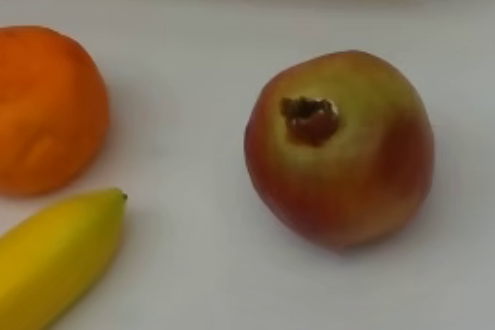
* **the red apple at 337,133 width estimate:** 7.0 centimetres.
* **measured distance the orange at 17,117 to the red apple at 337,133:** 14.2 centimetres.
